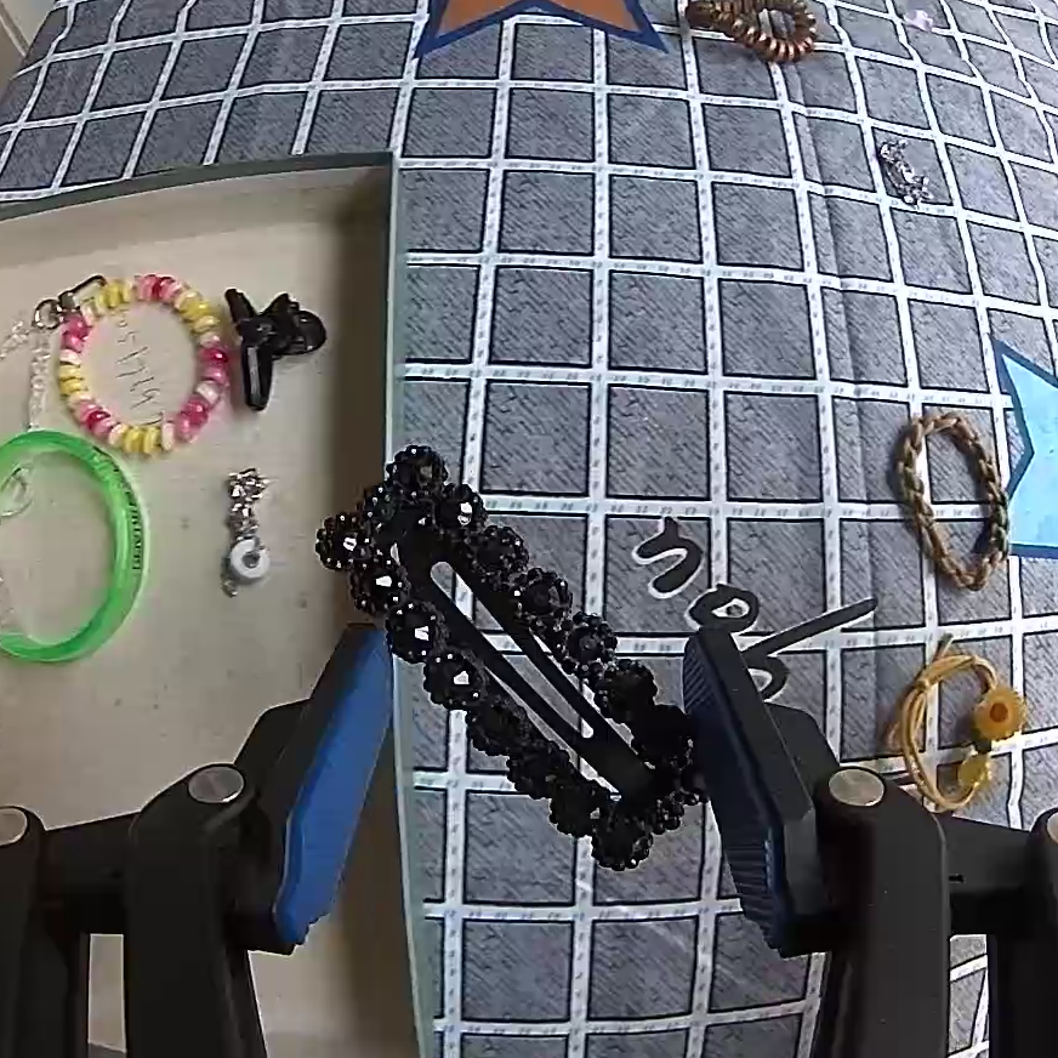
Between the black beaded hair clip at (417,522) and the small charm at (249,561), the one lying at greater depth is the small charm.
